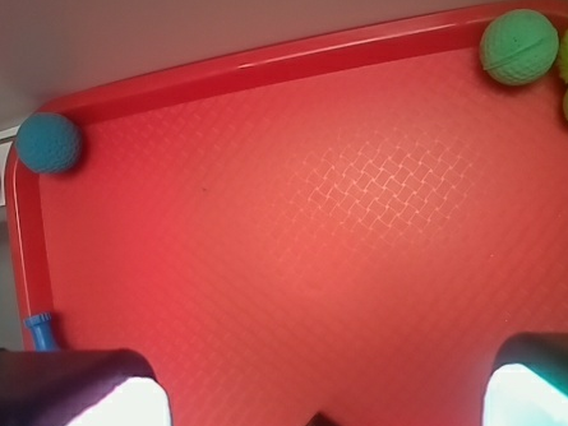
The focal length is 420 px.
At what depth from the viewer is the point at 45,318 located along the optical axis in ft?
1.035

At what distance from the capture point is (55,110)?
32.1 centimetres

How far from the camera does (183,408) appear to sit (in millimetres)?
305

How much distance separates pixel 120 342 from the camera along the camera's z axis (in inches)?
12.46

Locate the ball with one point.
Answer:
(49, 143)
